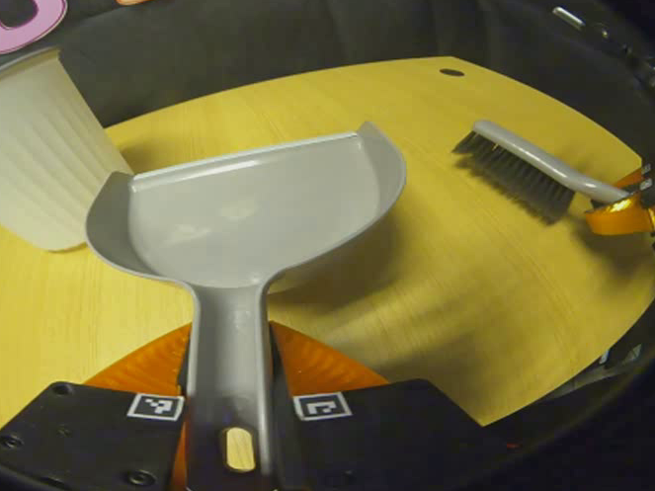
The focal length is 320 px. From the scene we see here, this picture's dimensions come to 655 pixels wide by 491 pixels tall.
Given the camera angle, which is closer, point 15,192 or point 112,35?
point 15,192

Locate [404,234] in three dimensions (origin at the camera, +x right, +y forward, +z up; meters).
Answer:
(0.064, 0.255, 0.009)

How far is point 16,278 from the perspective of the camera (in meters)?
0.223

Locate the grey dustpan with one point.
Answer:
[253,213]

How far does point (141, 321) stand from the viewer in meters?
0.207

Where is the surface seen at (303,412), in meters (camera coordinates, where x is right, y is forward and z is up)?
(-0.003, 0.073, -0.050)

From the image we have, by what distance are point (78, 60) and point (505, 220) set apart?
0.706 metres

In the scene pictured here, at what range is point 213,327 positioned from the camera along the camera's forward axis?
0.115 metres

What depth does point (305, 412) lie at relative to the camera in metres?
0.073

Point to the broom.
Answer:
(525, 167)

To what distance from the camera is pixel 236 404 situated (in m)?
0.093

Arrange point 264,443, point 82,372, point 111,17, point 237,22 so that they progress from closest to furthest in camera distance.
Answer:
point 264,443
point 82,372
point 111,17
point 237,22

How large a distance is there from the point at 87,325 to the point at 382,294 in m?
0.236

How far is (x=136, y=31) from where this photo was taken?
1.171ft

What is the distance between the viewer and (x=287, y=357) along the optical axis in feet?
0.362

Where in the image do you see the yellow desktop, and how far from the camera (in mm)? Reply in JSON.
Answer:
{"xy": [447, 287], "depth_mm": 221}

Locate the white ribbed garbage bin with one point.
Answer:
[16, 150]

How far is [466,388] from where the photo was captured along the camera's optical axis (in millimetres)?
170

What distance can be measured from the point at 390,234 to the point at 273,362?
17.4 centimetres

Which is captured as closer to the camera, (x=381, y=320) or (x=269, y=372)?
(x=269, y=372)

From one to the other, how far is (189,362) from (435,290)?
176 millimetres
